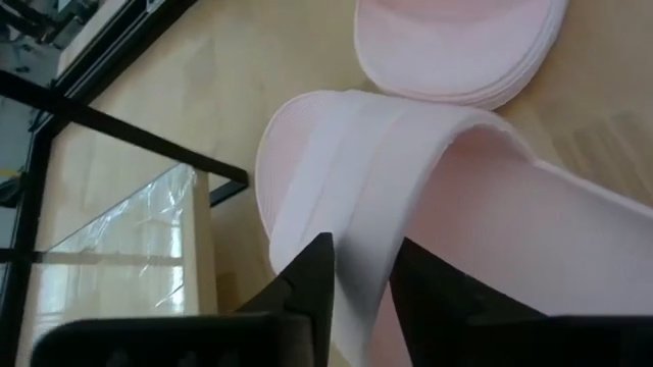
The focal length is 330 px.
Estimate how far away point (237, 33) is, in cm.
28.7
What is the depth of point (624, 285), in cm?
11.4
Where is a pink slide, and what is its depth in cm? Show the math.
Pixel: (452, 51)
Opposite edges: (358, 54), (545, 54)
Size in pixels = 545 - 358 = 187 px
Actual size: about 9.9 cm
Depth = focal length * actual size / size in pixels = 330 * 9.9 / 187 = 17.5 cm
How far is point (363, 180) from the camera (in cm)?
10.2
